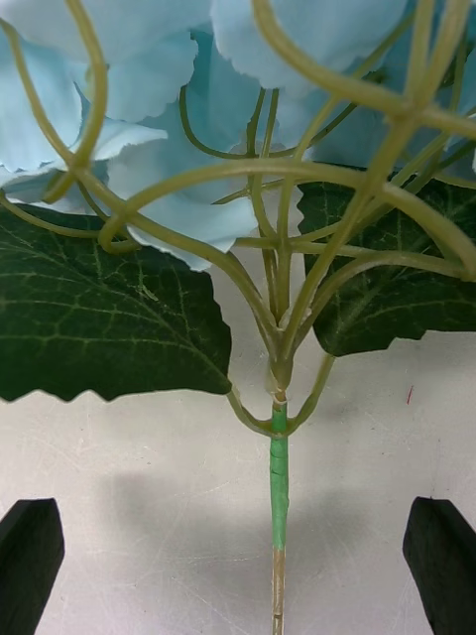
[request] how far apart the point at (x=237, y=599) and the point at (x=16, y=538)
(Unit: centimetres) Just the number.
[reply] 9
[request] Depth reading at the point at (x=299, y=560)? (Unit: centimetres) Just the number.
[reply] 13
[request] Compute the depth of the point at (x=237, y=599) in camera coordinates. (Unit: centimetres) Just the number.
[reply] 13
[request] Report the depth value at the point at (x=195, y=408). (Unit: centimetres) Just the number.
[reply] 12
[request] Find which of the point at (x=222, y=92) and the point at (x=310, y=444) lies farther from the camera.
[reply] point at (x=310, y=444)
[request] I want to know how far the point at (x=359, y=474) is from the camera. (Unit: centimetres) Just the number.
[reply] 12
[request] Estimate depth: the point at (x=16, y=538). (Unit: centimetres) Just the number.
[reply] 8
